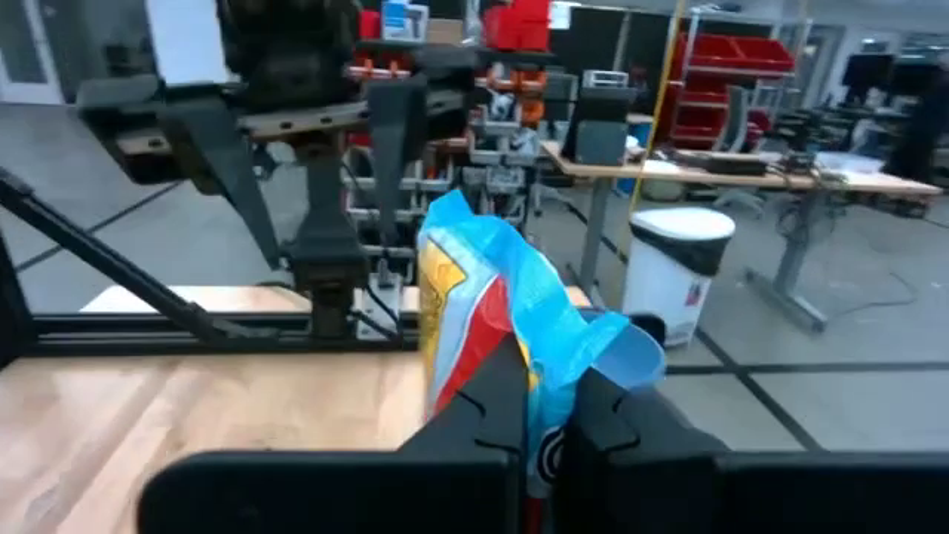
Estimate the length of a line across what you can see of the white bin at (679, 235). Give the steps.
Actual span ≈ 36.8 cm
Opposite edges: (629, 254), (709, 285)
Span in pixels = √((709 - 629)² + (285 - 254)²) = 86 px
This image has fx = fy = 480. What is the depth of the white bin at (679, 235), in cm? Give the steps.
Distance = focal length × actual span / span in pixels = 480 × 36.8 / 86 = 205.4 cm
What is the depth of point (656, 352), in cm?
52.0
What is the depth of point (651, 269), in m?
2.06
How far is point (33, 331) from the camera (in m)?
0.56
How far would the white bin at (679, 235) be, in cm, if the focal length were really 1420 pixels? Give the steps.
Distance = focal length × actual span / span in pixels = 1420 × 36.8 / 86 = 607.6 cm
